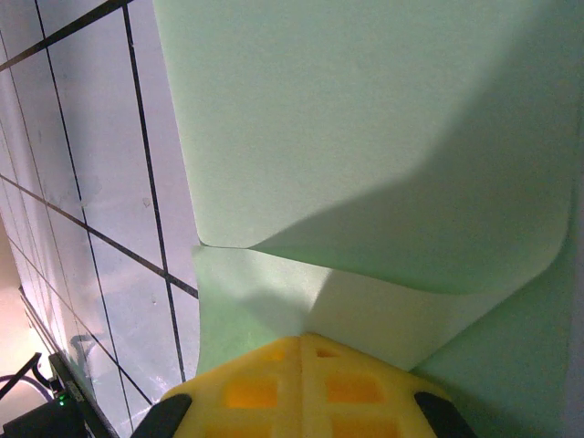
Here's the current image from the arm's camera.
### In this picture, how far from the camera is the spot at pixel x=85, y=117? Tell me briefly.
I'd estimate 16.9 cm.

### Measure the spot at pixel x=466, y=371 to the spot at pixel x=117, y=130, straight line. Tell me briefly.
Roughly 14.7 cm.

### What's the camera depth reading for the spot at pixel x=374, y=140? Tell me briefly.
Close to 6.6 cm.

### the camera and the spot at pixel x=39, y=261 less than 70 cm apart?
yes

### closer to camera: the spot at pixel x=117, y=130 or the spot at pixel x=384, y=213? Tell me briefly.
Closer: the spot at pixel x=384, y=213

### I'd like the distance from the camera to the spot at pixel x=57, y=400. Tell me briefly.
Roughly 39.2 cm.

### Give the depth of the spot at pixel x=466, y=371 relative to the camera. Tell me briefly.
Around 6.4 cm.

